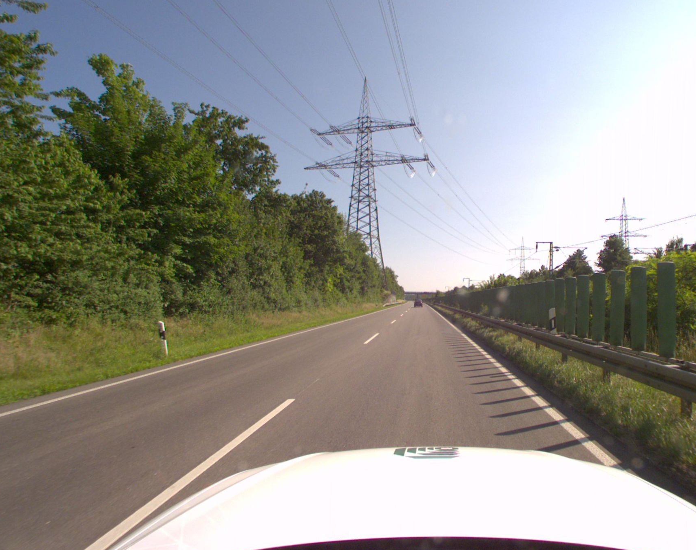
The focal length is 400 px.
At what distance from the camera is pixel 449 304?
42762 mm

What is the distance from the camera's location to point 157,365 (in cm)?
1058

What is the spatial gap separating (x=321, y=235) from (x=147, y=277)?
2143 centimetres

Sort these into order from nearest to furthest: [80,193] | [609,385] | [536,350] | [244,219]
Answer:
[609,385] → [536,350] → [80,193] → [244,219]

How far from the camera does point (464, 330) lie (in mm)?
18451

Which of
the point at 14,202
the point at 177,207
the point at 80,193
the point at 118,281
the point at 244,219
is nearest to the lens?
the point at 14,202

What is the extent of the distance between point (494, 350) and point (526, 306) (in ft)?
5.23

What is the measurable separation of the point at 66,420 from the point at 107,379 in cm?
320

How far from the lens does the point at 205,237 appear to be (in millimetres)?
19957

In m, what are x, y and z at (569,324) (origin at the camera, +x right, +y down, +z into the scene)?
(4.67, 1.02, 7.56)

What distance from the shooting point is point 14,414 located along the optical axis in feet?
20.6

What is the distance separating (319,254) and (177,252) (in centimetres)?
2209

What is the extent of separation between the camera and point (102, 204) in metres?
16.2

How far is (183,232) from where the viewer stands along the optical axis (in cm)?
2119

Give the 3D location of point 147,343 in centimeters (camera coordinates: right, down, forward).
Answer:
(-618, 222, 1393)

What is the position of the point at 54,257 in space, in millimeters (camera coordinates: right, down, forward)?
(-8309, -437, 13397)

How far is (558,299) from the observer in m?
8.24

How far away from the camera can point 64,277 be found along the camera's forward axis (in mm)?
13577

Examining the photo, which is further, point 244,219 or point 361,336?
point 244,219

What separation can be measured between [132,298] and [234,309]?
6506 mm

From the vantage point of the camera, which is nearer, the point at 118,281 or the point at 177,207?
the point at 118,281

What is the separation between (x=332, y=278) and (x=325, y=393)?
4195 cm

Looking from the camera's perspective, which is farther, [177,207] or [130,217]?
[177,207]
